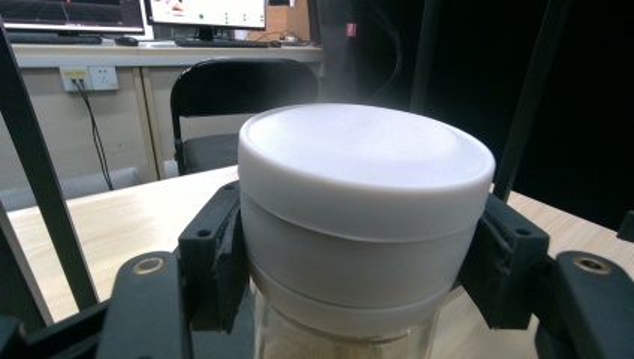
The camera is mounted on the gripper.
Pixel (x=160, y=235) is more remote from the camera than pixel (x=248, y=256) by 32 centimeters.
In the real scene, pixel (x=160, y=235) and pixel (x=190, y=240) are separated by 38 centimeters, point to point.
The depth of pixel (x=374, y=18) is 163 centimeters.
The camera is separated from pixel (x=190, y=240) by 7 centimeters.
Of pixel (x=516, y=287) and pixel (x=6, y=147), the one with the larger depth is pixel (x=6, y=147).
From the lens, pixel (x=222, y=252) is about 7 centimeters away.
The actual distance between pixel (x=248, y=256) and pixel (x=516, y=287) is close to 6 centimeters.
